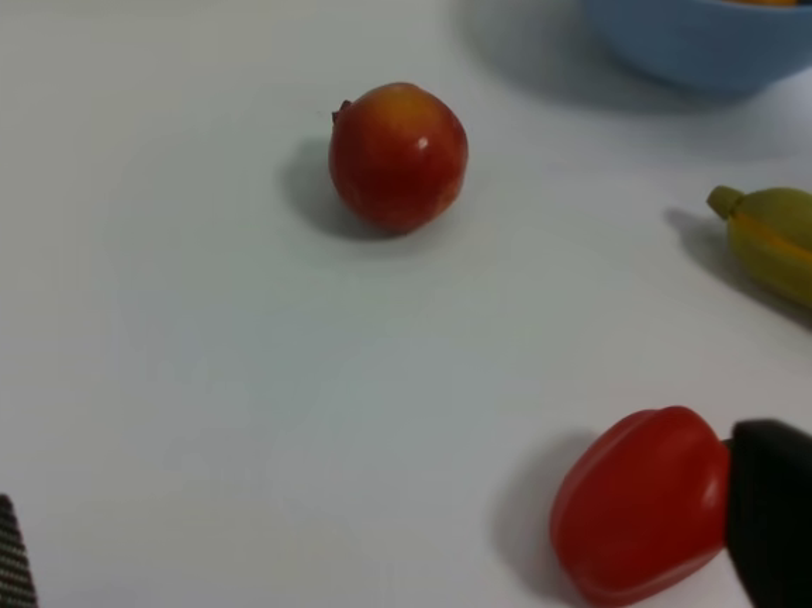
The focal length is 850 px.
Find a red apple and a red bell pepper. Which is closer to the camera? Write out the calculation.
Red apple: at (397, 142), depth ≈ 42.4 cm
Red bell pepper: at (638, 515), depth ≈ 30.8 cm
Depths: 30.8 < 42.4
Closer to the camera: red bell pepper
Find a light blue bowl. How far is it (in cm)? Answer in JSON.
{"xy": [694, 41], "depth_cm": 45.9}
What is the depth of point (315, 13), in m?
0.600
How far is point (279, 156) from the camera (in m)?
0.504
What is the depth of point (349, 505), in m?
0.361
